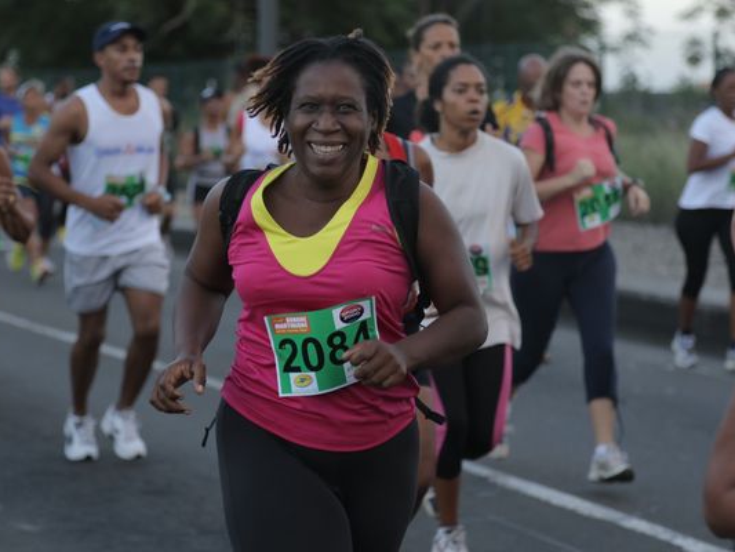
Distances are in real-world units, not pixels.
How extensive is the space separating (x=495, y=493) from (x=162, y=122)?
103 inches

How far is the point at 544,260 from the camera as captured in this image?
1080 cm

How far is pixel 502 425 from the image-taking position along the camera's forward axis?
8878 millimetres

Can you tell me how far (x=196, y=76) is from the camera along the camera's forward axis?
4306 centimetres

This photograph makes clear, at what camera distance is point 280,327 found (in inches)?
221

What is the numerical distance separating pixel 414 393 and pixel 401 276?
0.33 m

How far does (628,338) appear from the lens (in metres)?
17.7

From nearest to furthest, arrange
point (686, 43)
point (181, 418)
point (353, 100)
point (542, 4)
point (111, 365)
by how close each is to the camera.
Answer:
point (353, 100)
point (181, 418)
point (111, 365)
point (686, 43)
point (542, 4)

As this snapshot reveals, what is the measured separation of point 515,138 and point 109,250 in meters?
4.07

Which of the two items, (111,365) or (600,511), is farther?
(111,365)

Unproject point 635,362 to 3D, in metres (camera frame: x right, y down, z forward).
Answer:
(1.79, 0.58, 16.00)

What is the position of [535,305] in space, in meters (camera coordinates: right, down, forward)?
(0.76, 0.13, 10.77)

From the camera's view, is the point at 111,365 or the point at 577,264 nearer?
the point at 577,264

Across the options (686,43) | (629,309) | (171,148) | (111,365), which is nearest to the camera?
(111,365)

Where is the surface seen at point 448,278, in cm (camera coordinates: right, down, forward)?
(19, 0, 566)

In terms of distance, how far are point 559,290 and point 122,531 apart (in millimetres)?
2434

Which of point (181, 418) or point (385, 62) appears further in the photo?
point (181, 418)

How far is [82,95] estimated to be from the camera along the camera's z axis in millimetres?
11197

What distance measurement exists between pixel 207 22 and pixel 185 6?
85.1 inches

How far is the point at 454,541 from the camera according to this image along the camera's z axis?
8.78 m

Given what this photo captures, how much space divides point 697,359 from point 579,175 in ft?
18.7

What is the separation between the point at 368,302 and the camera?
5.55 meters

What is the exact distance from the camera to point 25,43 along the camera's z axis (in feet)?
189
